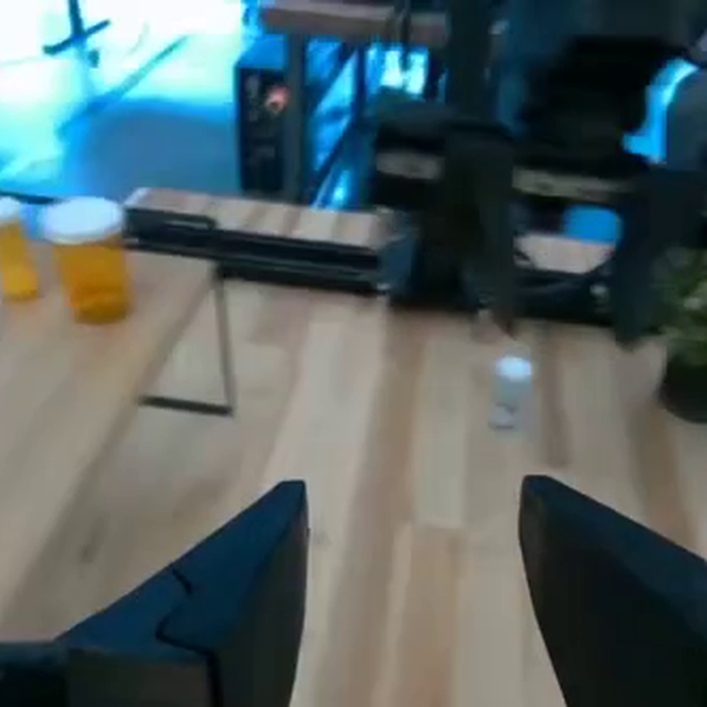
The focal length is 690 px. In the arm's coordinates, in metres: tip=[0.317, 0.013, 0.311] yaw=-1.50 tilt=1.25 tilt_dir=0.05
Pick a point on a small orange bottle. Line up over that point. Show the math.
Small orange bottle: at (84, 220)
Spot straight below the gripper: below the image
Gap right in the image ~ -0.161 m
Gap up in the image ~ 0.300 m
Image right, in the arm's axes = (cos(yaw), sin(yaw)) = (cos(-1.50), sin(-1.50)) = (0.071, -0.997)
Image up, in the arm's axes = (-sin(yaw), cos(yaw)) = (0.997, 0.071)
Move = gap right * image right + gap up * image up = -0.161 * (0.071, -0.997) + 0.300 * (0.997, 0.071) = (0.288, 0.182) m
Target = tip + move = (0.317, 0.013) + (0.288, 0.182) = (0.605, 0.195) m
Distance to move = sqrt(0.288**2 + 0.182**2) = 0.341 m
Lined up to begin with (within 0.02 m)? 0.341 >= 0.02, so no
